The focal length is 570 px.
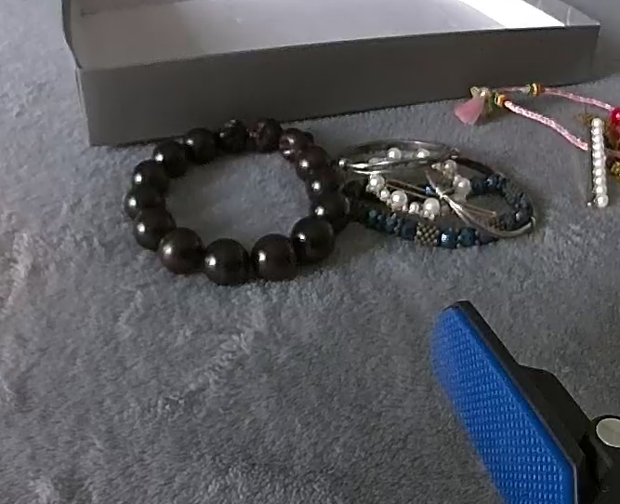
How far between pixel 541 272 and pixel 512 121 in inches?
4.38

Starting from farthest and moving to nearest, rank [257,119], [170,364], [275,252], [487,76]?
[487,76] → [257,119] → [275,252] → [170,364]

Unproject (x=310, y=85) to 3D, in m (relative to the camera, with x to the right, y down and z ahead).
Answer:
(0.001, -0.071, 0.240)

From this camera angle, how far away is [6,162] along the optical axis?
0.706 feet

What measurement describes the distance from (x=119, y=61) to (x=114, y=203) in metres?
0.13

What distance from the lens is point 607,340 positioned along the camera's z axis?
0.16 m

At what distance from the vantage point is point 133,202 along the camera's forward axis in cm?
19.1

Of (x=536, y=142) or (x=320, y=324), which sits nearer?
(x=320, y=324)

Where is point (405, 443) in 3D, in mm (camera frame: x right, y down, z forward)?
(25, 48, 138)

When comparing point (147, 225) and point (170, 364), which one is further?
point (147, 225)

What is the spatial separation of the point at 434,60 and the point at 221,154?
0.11m

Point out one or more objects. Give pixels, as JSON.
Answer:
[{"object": "tangled pearl bangles", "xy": [442, 192]}]

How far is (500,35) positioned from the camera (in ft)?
0.86

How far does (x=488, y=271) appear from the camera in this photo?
187mm

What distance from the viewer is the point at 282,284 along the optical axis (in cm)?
17.8

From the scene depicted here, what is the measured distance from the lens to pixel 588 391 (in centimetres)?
14.9

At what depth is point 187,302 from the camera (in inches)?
6.66

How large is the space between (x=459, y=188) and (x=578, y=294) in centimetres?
6.0
